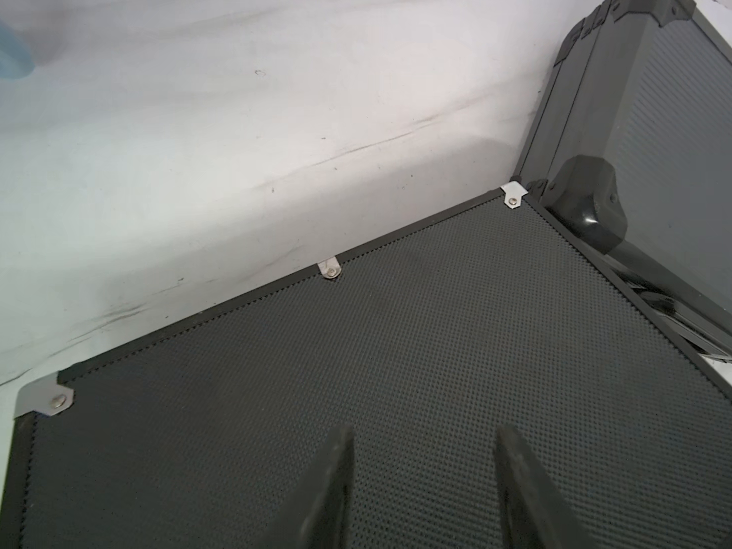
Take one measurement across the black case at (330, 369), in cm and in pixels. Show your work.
True span ~ 31.1 cm
Edge pixels: (66, 369), (712, 369)
Apparent span = 712 - 66 = 646 px
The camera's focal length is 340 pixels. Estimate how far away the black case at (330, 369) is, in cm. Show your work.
Depth = focal length * true span / apparent span = 340 * 31.1 / 646 = 16.4 cm
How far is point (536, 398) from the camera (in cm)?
15.6
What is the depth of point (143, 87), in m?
0.217
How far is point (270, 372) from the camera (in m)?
0.158
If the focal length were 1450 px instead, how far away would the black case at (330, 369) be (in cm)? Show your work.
Depth = focal length * true span / apparent span = 1450 * 31.1 / 646 = 69.8 cm
